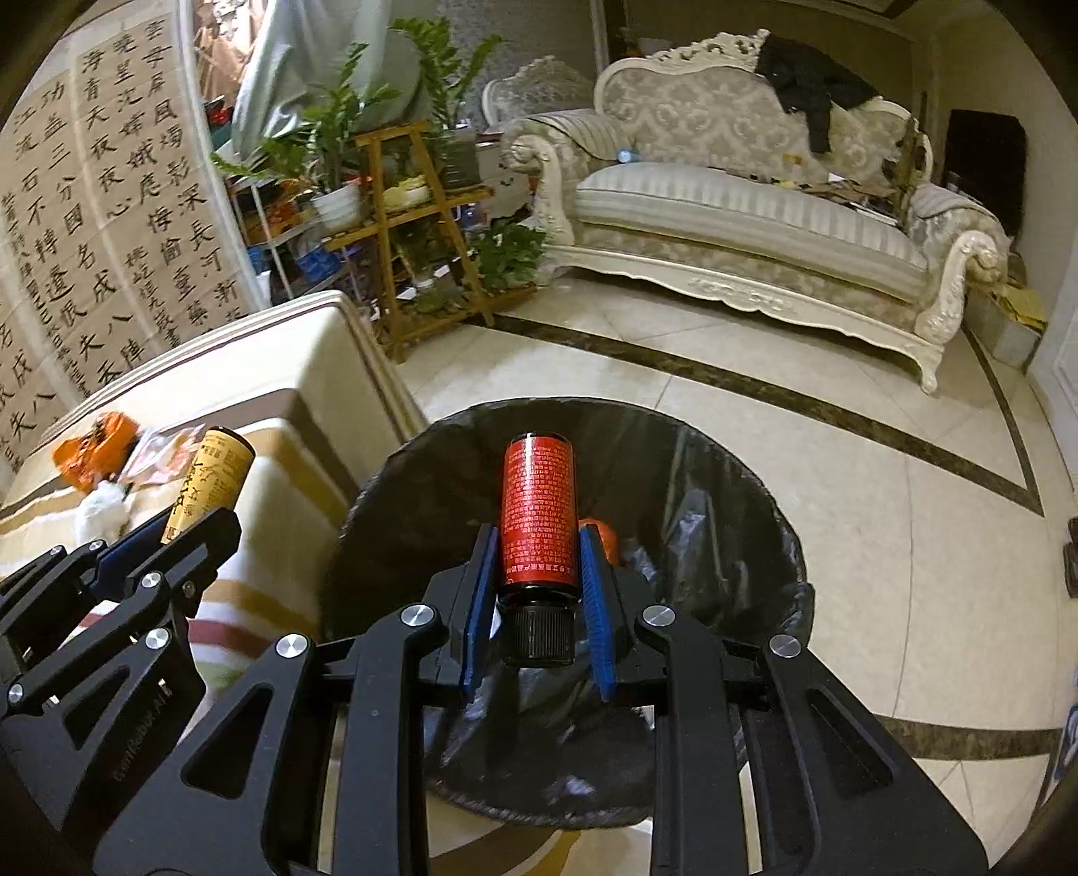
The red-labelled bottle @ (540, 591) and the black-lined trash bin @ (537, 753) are 0.139 m apart.
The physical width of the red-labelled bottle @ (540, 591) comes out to 0.020 m.
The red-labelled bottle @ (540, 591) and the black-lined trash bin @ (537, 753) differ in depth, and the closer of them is the red-labelled bottle.
